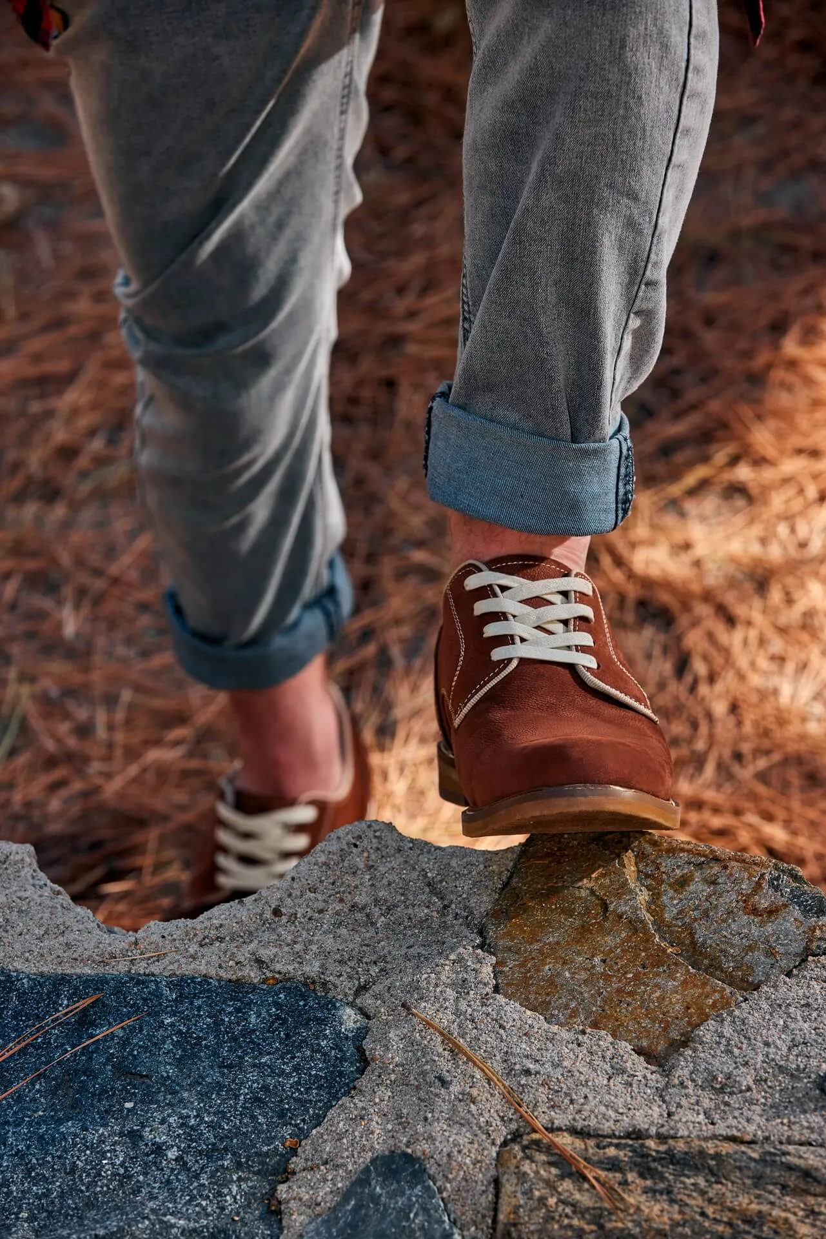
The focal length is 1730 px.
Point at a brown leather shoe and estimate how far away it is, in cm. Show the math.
Position in the image: (543, 709)
Edge pixels: (476, 563), (599, 830)
Size in pixels = √((599 − 476)² + (830 − 563)²) = 294 px
Actual size ≈ 13.6 cm
Distance from the camera = focal length × actual size / size in pixels = 1730 × 13.6 / 294 = 80.0 cm
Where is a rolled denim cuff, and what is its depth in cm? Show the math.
Position in the image: (527, 472)
Edge pixels: (425, 450), (633, 497)
Size in pixels = √((633 − 425)² + (497 − 450)²) = 213 px
Actual size ≈ 9.7 cm
Distance from the camera = focal length × actual size / size in pixels = 1730 × 9.7 / 213 = 78.8 cm
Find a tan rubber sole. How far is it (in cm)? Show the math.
Position in the image: (558, 809)
Edge pixels: (443, 799), (679, 817)
Size in pixels = √((679 − 443)² + (817 − 799)²) = 237 px
Actual size ≈ 10.4 cm
Distance from the camera = focal length × actual size / size in pixels = 1730 × 10.4 / 237 = 75.9 cm
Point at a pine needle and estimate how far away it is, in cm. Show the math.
Position in the image: (534, 1121)
Edge pixels: (405, 1003), (625, 1206)
Size in pixels = √((625 − 405)² + (1206 − 1003)²) = 299 px
Actual size ≈ 12.0 cm
Distance from the camera = focal length × actual size / size in pixels = 1730 × 12.0 / 299 = 69.4 cm
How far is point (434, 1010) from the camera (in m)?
0.762
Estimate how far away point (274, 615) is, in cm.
107.8
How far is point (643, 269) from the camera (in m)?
0.751
